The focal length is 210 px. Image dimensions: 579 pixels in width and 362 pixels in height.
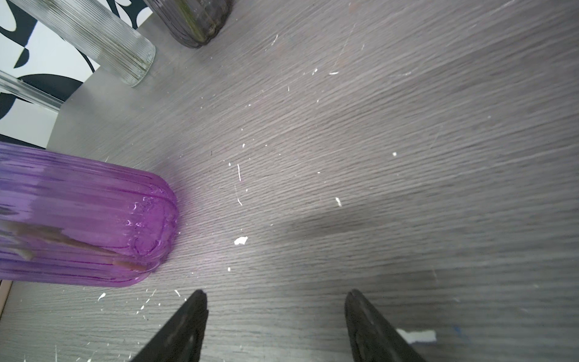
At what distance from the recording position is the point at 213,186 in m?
0.187

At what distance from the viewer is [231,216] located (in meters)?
0.166

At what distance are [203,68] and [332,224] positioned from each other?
0.242m

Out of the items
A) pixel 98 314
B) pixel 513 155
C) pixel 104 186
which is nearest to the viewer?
pixel 513 155

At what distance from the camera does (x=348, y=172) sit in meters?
0.131

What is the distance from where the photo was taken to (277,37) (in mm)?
200

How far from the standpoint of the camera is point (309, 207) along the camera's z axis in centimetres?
13.7

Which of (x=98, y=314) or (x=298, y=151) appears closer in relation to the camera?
(x=298, y=151)

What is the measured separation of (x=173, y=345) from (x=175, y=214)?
0.514ft

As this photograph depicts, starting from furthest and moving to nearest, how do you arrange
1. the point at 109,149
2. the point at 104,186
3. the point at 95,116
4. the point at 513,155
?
the point at 95,116, the point at 109,149, the point at 104,186, the point at 513,155

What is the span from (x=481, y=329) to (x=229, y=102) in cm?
23.1

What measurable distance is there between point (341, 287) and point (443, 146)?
9.0cm

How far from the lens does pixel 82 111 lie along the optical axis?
1.570ft

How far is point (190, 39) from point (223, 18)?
1.97 inches

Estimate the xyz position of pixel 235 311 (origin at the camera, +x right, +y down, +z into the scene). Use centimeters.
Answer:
(-3.8, 8.6, 14.1)

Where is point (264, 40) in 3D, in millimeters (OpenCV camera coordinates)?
(-27, -135, 210)

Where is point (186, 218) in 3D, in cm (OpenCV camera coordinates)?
(-10.0, 3.4, 19.3)

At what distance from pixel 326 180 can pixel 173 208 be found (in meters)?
0.151

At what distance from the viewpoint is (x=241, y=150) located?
0.597 ft

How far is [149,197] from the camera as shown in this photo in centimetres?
17.9

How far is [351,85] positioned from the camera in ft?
0.484

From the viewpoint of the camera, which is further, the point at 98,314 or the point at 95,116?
the point at 95,116
